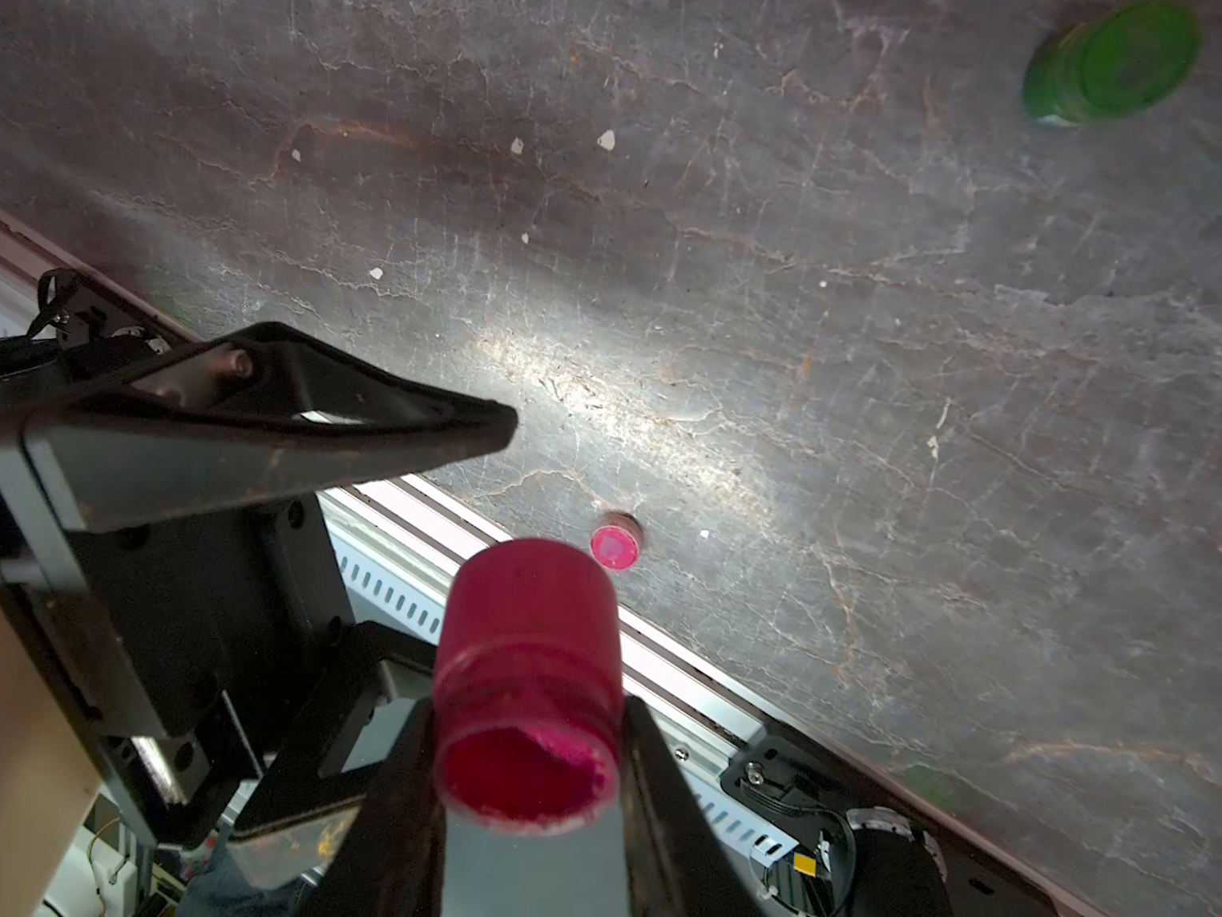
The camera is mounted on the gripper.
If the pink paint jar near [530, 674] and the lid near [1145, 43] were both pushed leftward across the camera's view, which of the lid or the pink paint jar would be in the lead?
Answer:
The pink paint jar
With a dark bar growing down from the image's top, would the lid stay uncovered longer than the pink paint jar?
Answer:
No
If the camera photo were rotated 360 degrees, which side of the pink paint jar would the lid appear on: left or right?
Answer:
Right
